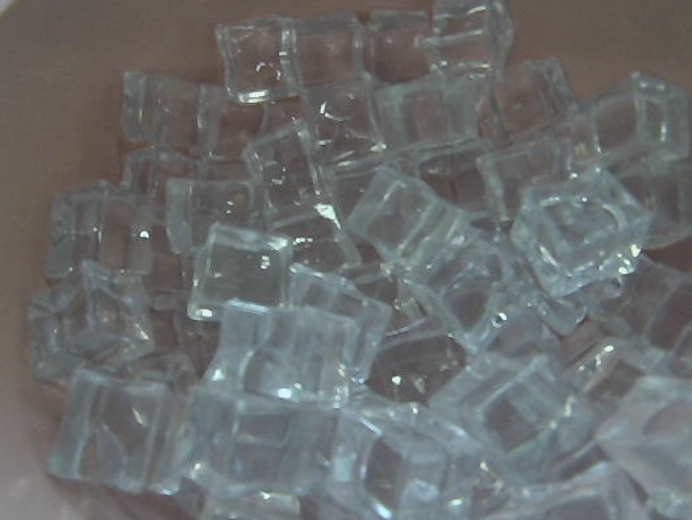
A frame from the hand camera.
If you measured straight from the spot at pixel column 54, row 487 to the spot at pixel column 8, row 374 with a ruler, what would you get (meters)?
0.031 m

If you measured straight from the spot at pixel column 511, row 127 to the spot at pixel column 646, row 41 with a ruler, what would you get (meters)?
0.043 m

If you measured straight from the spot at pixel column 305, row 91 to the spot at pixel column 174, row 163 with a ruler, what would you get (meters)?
0.049 m

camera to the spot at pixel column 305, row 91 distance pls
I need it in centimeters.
19.9 cm

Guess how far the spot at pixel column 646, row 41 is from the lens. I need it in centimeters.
16.7 cm

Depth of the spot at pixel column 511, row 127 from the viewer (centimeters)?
19.3 cm

